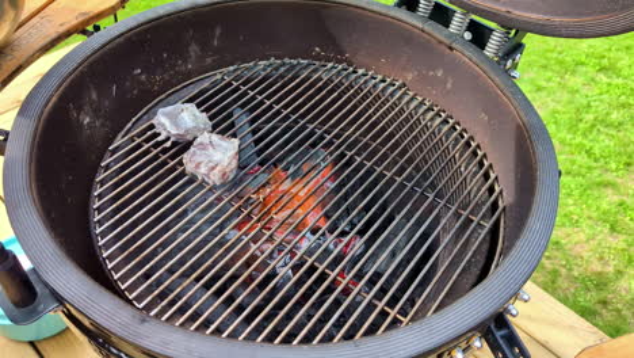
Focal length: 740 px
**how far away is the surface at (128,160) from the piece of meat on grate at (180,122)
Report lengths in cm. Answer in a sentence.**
Taking depth into account, the piece of meat on grate at (180,122) and the surface at (128,160) are 7.1cm apart.

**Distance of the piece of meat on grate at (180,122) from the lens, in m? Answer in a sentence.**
The distance from the camera to the piece of meat on grate at (180,122) is 0.821m.

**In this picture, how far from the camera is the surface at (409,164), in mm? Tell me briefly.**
Measured from the camera, the surface at (409,164) is 864mm away.

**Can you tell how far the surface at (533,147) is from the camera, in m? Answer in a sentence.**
From where the picture was taken, the surface at (533,147) is about 0.755m away.

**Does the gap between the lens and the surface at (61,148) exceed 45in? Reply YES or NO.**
NO

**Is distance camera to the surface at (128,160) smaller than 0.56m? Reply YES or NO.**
NO

